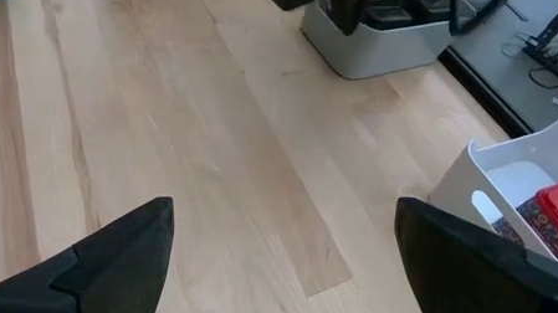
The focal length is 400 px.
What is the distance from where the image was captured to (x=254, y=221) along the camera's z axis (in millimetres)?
361

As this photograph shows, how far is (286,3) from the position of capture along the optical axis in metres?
0.335

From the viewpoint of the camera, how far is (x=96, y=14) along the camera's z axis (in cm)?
47.0

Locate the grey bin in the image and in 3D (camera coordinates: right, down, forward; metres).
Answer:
(394, 41), at (0.134, -0.135, 0.477)

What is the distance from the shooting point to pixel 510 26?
2651 millimetres

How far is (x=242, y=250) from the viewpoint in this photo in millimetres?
342

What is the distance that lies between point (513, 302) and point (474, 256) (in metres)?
0.010

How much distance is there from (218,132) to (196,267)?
0.144 meters

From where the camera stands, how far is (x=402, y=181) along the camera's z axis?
0.436m

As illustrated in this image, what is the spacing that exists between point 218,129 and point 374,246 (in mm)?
189

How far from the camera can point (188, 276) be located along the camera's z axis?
1.040ft

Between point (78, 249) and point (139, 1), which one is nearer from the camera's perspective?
point (78, 249)

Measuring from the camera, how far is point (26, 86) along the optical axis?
1.250 ft

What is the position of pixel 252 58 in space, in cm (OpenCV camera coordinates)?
(-3.3, -12.0, 49.3)

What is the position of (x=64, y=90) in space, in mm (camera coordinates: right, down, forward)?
(-218, -67, 390)

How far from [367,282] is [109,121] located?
0.282 m

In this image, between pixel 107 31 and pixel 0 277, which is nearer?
pixel 0 277
